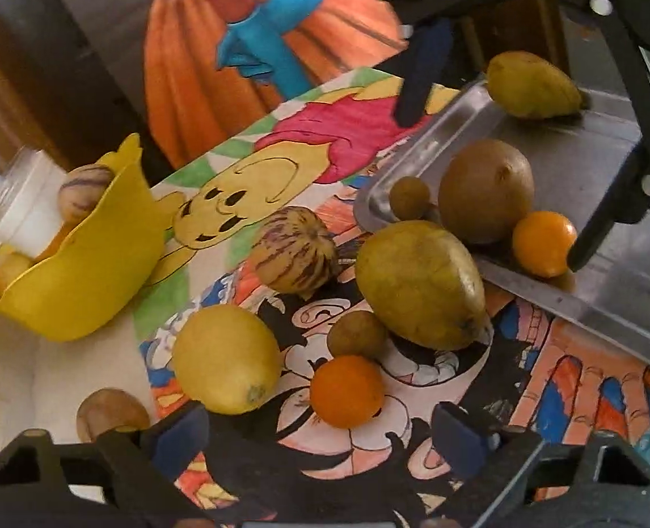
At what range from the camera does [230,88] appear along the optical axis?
0.692 metres

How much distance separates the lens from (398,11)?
0.165m

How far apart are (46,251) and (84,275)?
0.166 ft

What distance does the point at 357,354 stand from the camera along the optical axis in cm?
19.3

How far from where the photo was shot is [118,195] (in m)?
0.285

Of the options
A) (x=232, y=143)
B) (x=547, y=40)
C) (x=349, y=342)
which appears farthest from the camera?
(x=547, y=40)

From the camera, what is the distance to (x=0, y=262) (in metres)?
0.287

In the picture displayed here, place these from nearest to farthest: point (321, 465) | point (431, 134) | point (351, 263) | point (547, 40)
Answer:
point (321, 465) → point (351, 263) → point (431, 134) → point (547, 40)

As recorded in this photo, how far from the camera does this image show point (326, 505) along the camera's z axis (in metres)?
0.159

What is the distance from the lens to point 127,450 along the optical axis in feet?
0.276

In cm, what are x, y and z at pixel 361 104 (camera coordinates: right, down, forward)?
(4.1, -18.2, 45.2)

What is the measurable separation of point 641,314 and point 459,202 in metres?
0.107

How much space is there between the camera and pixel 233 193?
1.359 ft

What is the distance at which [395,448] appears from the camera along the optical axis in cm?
16.8

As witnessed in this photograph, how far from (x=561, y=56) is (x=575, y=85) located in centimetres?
58.4

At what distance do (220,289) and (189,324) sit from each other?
0.093m

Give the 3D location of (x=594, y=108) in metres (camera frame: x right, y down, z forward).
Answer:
(0.205, -0.125, 0.259)

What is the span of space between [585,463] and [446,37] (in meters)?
0.168

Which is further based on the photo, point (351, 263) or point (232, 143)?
point (232, 143)

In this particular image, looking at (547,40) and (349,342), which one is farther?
(547,40)

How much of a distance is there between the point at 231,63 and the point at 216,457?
666mm

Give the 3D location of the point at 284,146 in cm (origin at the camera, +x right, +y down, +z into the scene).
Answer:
(-4.3, -12.8, 44.4)

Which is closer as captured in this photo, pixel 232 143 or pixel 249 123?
pixel 232 143
